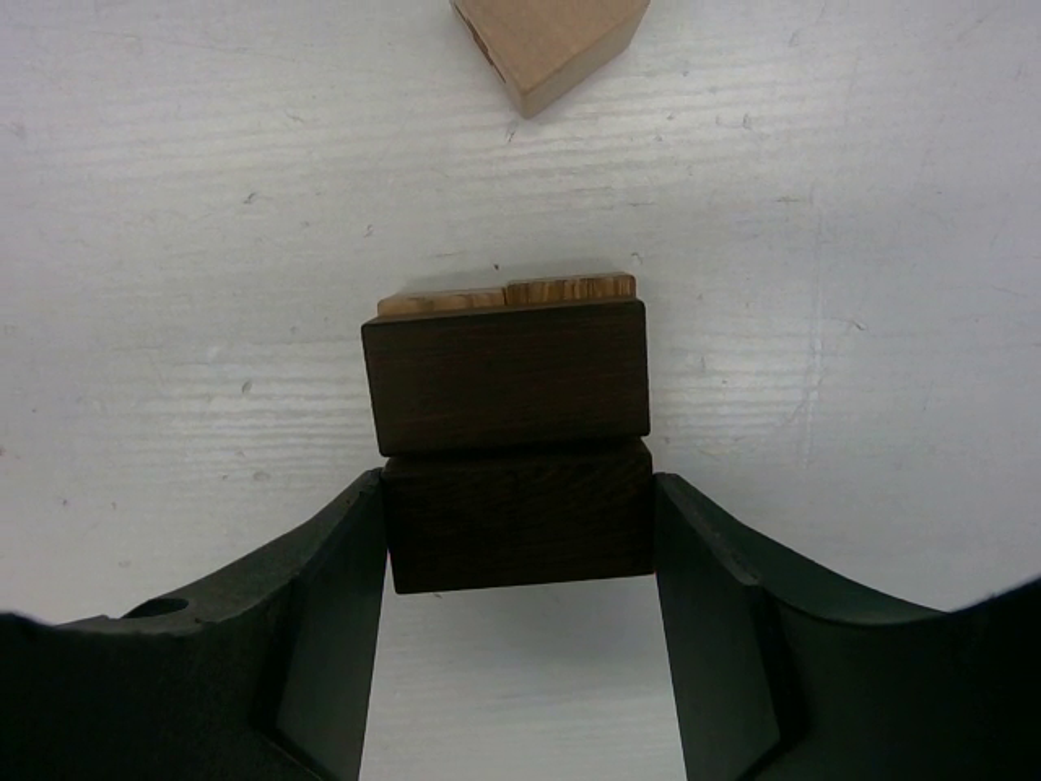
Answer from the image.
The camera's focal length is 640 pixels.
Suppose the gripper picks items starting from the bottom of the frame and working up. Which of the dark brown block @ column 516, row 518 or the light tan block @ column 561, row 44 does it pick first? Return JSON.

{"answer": "the dark brown block"}

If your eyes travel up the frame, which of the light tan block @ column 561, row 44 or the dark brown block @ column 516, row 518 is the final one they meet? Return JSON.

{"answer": "the light tan block"}

